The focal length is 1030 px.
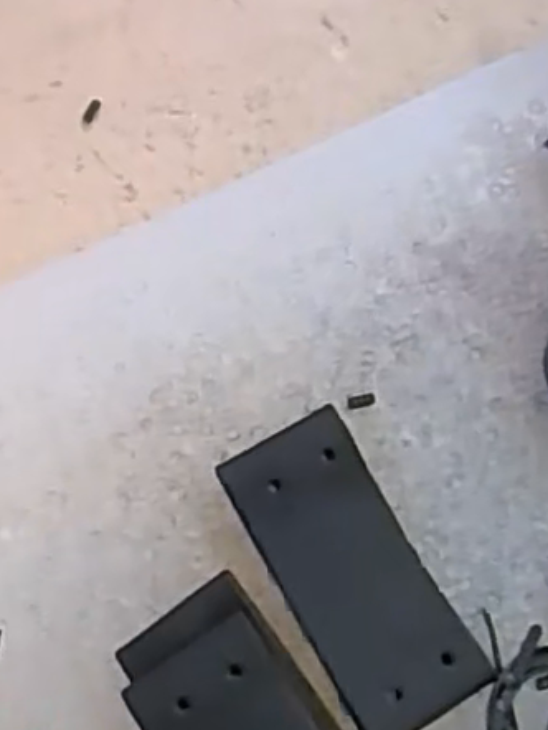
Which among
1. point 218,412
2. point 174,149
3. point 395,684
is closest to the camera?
point 395,684

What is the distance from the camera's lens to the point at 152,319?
21.6 cm

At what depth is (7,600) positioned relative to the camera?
0.20 m

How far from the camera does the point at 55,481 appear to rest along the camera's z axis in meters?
0.20

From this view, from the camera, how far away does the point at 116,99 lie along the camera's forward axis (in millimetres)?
253

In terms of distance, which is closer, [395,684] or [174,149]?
[395,684]

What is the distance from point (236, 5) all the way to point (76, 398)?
4.57 inches

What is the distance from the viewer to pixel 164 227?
0.22 metres

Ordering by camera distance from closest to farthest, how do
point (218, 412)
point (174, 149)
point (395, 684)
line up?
point (395, 684) → point (218, 412) → point (174, 149)

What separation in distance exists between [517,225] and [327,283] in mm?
45

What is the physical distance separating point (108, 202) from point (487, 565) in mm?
121

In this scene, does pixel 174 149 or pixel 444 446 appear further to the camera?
pixel 174 149

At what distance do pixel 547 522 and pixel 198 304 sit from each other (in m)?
0.09

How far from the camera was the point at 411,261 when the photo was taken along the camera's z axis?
226 mm

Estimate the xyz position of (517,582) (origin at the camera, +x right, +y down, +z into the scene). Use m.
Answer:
(0.049, 0.044, 0.208)

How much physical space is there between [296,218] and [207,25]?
68 millimetres

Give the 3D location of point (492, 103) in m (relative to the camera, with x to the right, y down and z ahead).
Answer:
(0.050, -0.060, 0.241)

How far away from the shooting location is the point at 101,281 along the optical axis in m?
0.22

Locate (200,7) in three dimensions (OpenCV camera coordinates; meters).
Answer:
(-0.019, -0.091, 0.265)

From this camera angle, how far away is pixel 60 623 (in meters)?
0.20

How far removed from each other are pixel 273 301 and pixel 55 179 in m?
0.07

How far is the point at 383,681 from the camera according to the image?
7.52 inches

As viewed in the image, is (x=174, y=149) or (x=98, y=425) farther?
(x=174, y=149)
